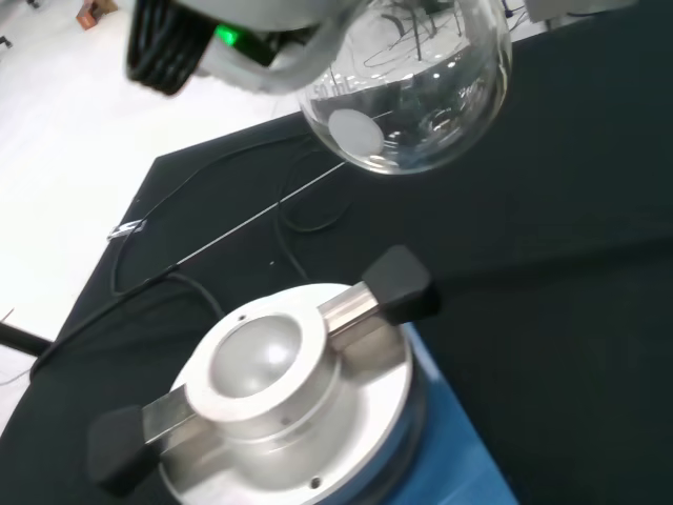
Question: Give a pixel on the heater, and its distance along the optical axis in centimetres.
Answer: (x=285, y=390), 29 cm

